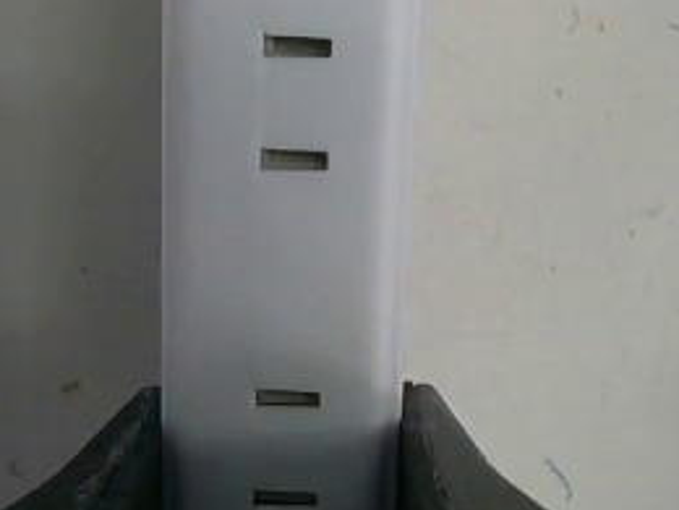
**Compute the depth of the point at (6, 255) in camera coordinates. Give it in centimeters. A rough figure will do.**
16

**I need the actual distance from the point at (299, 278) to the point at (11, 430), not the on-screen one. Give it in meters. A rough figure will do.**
0.07

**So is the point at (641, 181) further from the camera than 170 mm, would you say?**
yes

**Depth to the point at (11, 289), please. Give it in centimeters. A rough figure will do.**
16

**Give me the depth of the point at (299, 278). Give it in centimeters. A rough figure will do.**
12

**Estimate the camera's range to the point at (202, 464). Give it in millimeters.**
123

